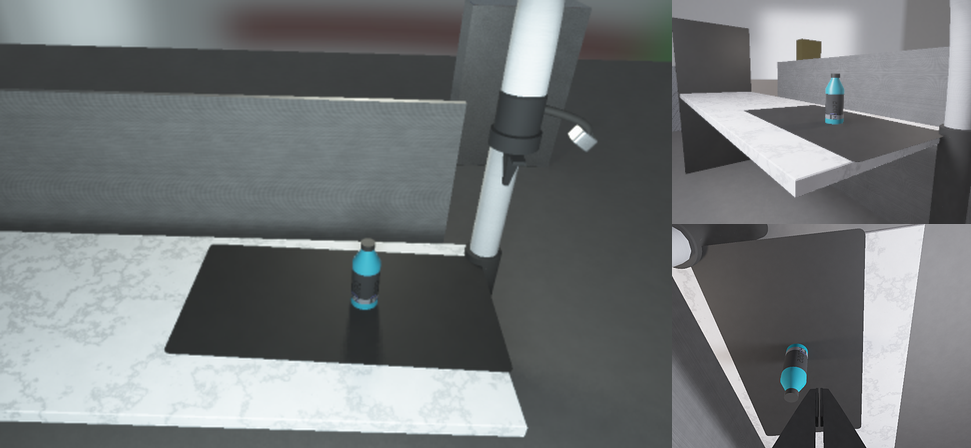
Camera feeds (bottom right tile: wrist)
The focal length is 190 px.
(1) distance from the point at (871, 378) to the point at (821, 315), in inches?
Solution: 10.6 inches
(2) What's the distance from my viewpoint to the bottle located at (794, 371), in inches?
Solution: 16.8 inches
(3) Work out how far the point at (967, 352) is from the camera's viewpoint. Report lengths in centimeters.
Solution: 137.9 centimeters
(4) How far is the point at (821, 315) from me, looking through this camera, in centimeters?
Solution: 47.7 centimeters
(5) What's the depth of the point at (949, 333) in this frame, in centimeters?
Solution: 128.6 centimeters
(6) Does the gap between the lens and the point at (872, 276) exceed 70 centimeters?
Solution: no
